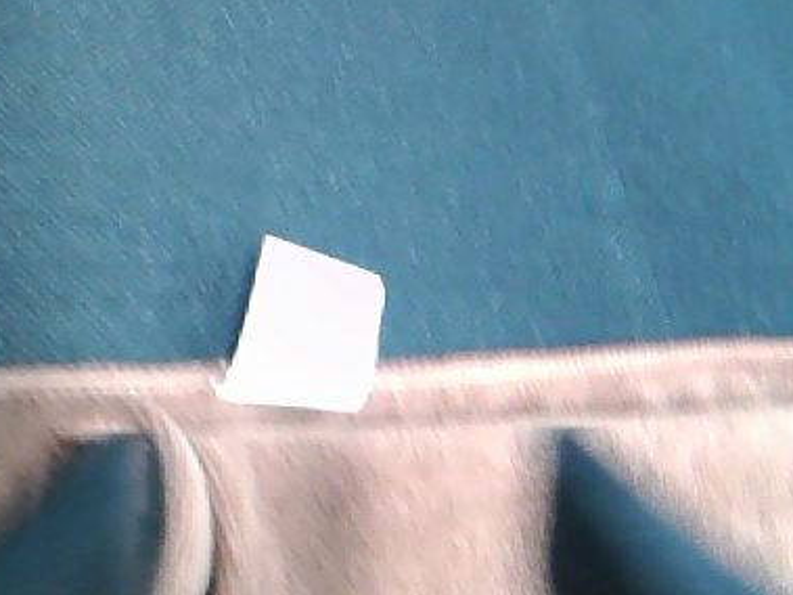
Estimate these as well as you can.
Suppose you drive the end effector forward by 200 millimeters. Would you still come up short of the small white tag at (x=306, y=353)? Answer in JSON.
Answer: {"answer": false}
